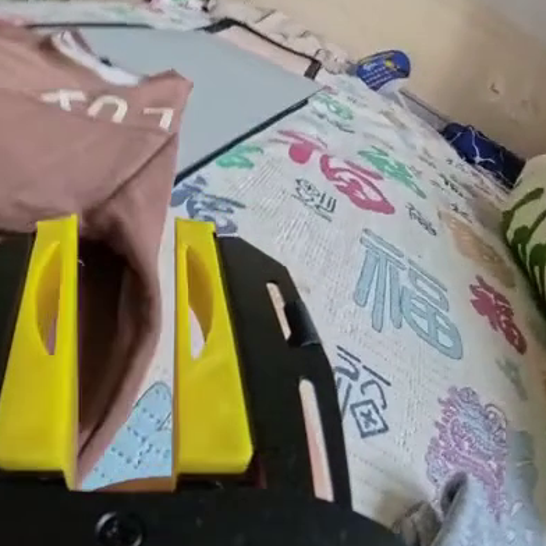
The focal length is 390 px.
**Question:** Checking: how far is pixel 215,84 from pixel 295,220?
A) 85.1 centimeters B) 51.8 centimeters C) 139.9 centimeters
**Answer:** B

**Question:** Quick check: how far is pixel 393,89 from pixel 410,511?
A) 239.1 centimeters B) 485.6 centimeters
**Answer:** A

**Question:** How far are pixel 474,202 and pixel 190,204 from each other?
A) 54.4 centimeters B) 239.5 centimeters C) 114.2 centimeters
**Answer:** C

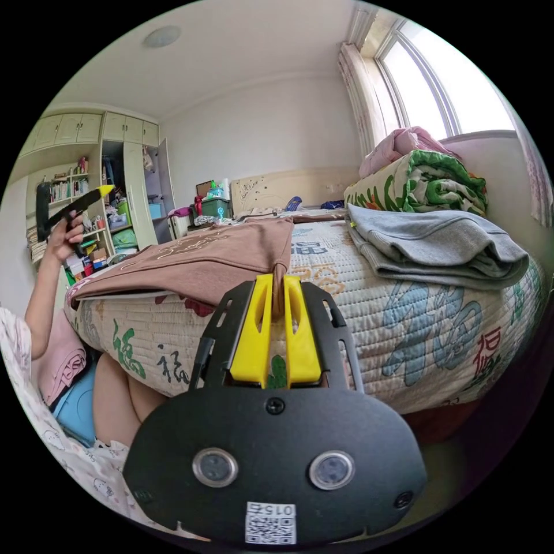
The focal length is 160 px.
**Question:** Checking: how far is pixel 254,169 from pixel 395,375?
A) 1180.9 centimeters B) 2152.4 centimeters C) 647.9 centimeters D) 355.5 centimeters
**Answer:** D

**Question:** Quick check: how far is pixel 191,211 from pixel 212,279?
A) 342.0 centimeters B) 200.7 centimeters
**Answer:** A

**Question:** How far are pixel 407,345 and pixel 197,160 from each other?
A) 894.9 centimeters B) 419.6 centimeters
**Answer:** B

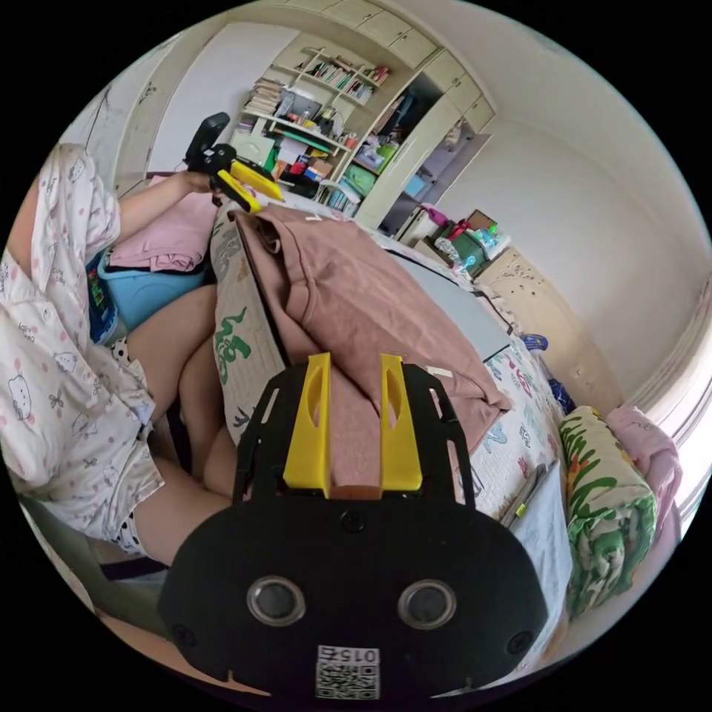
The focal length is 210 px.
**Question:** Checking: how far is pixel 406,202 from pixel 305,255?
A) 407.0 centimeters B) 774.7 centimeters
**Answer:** A

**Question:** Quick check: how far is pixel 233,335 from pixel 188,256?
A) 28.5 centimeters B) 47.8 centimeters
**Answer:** B

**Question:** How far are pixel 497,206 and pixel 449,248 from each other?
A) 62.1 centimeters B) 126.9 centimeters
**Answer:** B

